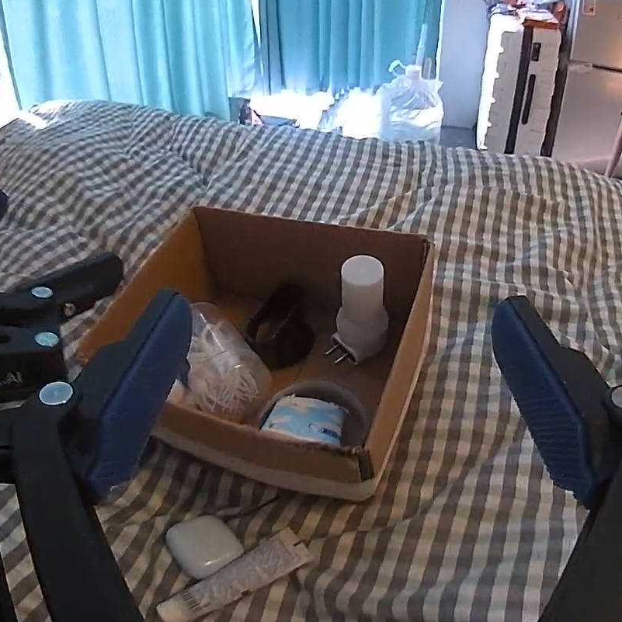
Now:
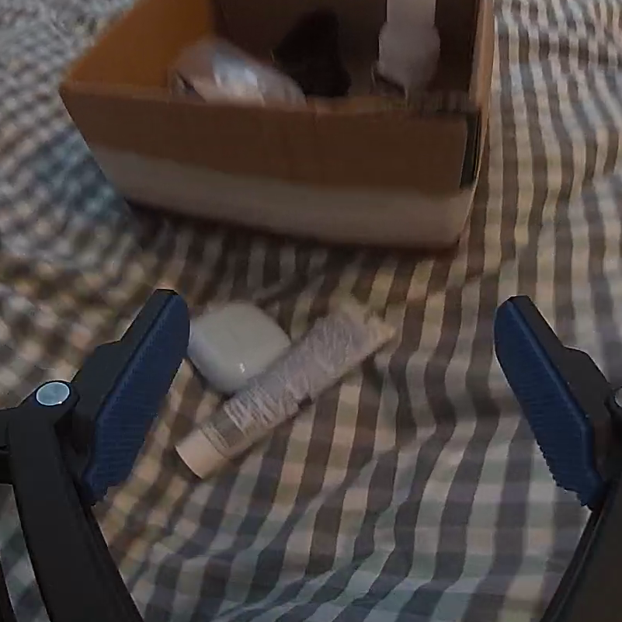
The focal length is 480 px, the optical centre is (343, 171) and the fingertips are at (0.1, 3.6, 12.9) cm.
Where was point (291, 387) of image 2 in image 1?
[237, 584]
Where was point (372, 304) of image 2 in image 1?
[301, 535]
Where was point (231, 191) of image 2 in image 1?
[205, 450]
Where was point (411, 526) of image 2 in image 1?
out of view
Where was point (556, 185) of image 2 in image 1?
[464, 454]
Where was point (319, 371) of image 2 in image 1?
[257, 576]
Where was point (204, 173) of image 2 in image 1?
[187, 437]
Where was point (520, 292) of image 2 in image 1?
[404, 546]
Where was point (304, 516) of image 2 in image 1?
out of view
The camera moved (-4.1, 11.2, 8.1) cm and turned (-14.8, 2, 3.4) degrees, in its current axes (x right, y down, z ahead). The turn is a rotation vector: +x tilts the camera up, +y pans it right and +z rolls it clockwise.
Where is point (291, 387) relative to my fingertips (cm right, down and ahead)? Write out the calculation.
In image 1: (237, 584)
Lens distortion: too large to triangulate
Estimated depth ≈ 20.4 cm
Right of the camera ≈ -2.4 cm
Down from the camera ≈ 10.0 cm
Offset = (right, down, depth) − fingertips = (-2.4, 10.0, 20.4) − (0.1, 3.6, 12.9) = (-2.5, 6.4, 7.5) cm
Would the fingertips close on that exact spot? no
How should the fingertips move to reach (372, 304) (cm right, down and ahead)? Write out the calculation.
In image 1: (301, 535)
Lens distortion: too large to triangulate
Estimated depth ≈ 23.8 cm
Right of the camera ≈ 1.5 cm
Down from the camera ≈ 6.8 cm
Offset = (right, down, depth) − fingertips = (1.5, 6.8, 23.8) − (0.1, 3.6, 12.9) = (1.4, 3.2, 10.9) cm
Would the fingertips close on that exact spot? no
